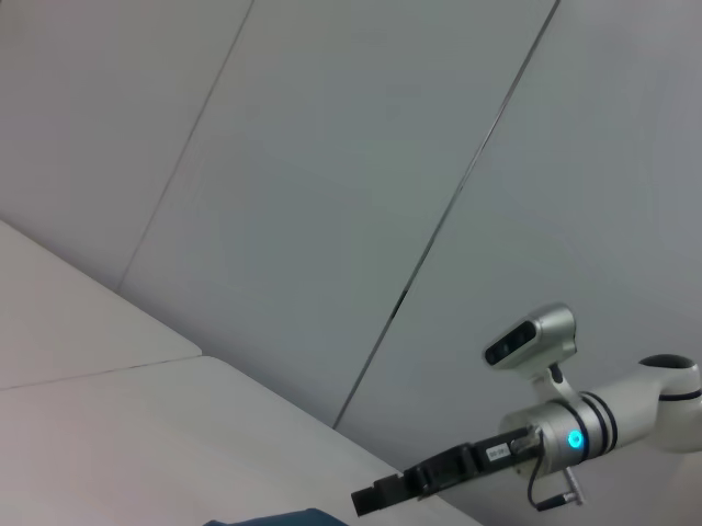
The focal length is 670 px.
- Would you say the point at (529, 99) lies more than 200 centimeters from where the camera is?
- Nope.
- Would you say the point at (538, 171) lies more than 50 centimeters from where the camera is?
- Yep.
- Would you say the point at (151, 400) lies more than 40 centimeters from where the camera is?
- Yep.
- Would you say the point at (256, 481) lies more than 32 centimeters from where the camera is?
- Yep.
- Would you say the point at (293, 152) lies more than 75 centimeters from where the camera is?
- Yep.
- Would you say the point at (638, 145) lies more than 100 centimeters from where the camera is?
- Nope.
